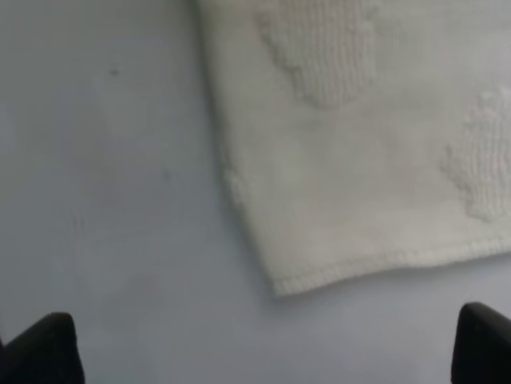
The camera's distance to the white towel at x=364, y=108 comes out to 5 inches.
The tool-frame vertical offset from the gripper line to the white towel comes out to 2 inches up.
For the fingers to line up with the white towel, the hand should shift 1 inch right.
